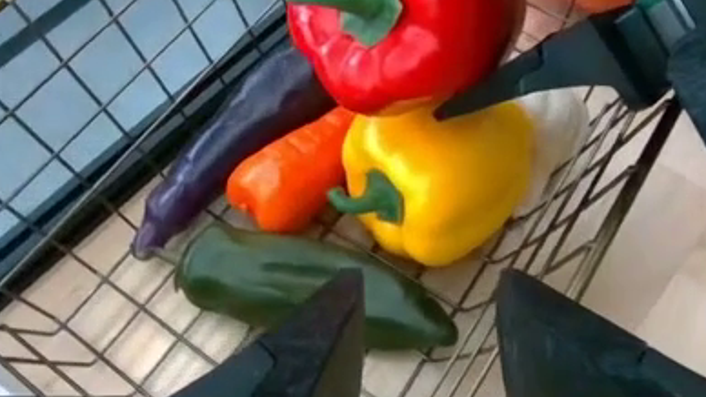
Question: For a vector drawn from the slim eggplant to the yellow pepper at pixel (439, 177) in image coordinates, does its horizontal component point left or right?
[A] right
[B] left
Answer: [A]

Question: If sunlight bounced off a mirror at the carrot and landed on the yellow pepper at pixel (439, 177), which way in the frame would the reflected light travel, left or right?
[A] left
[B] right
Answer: [B]

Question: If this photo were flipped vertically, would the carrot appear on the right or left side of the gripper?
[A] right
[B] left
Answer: [B]

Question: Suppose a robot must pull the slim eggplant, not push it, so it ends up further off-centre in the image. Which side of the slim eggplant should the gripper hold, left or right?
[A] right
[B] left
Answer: [B]

